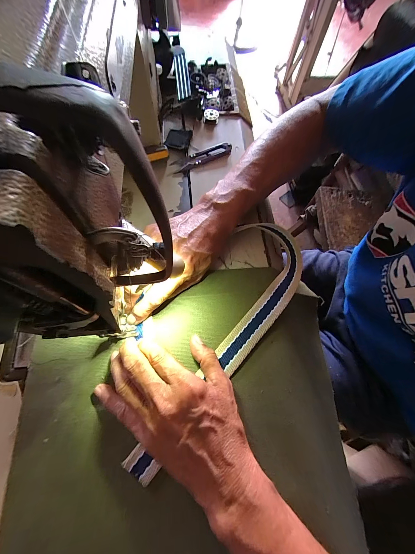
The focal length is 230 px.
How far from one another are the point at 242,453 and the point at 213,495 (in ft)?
0.114

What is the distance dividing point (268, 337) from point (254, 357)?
26mm

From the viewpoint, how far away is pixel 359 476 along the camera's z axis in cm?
57.3

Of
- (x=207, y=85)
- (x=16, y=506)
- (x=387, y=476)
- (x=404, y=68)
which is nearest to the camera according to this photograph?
(x=16, y=506)

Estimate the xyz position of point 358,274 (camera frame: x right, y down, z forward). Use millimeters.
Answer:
(219, -4, 327)

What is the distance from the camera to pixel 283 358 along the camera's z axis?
25.3cm

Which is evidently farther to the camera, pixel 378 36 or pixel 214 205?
pixel 378 36

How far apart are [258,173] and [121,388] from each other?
0.892 feet

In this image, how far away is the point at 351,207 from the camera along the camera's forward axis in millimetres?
731

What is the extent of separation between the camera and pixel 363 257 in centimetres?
31.9

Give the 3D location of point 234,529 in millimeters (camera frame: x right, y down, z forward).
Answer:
(19, 178, 159)

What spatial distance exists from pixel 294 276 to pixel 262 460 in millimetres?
195

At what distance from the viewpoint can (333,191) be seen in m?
0.744

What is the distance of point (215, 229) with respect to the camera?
0.813 ft

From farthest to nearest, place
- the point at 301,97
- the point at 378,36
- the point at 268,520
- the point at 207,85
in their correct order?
the point at 301,97
the point at 378,36
the point at 207,85
the point at 268,520

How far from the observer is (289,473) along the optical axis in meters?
0.216

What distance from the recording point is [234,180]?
0.271 metres

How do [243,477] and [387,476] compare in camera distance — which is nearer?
[243,477]

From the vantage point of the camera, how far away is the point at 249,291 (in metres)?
0.275

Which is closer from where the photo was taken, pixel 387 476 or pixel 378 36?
pixel 387 476

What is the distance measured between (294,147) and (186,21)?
2454 mm

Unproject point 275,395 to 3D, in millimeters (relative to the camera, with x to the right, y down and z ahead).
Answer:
(72, 124, 237)

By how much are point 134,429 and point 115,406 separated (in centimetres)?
2.8
